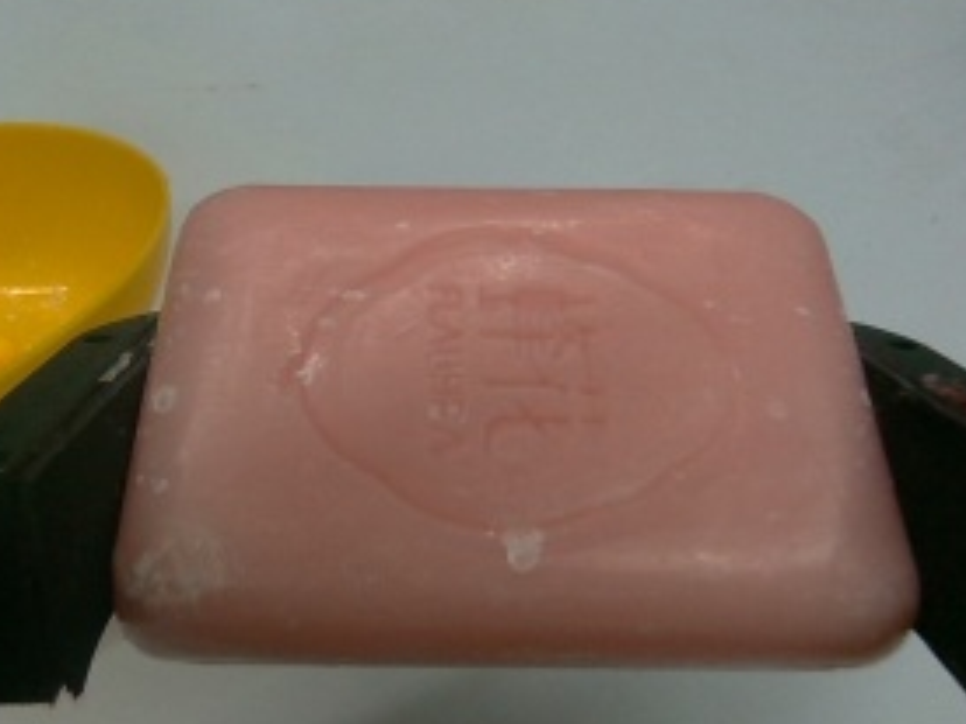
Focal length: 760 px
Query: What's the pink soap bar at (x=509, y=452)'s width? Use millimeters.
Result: The physical width of the pink soap bar at (x=509, y=452) comes out to 44 mm.
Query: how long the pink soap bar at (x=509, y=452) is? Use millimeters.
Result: The overall length of the pink soap bar at (x=509, y=452) works out to 66 mm.
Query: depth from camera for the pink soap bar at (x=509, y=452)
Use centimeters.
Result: From the lens, the pink soap bar at (x=509, y=452) is about 6.5 cm away.
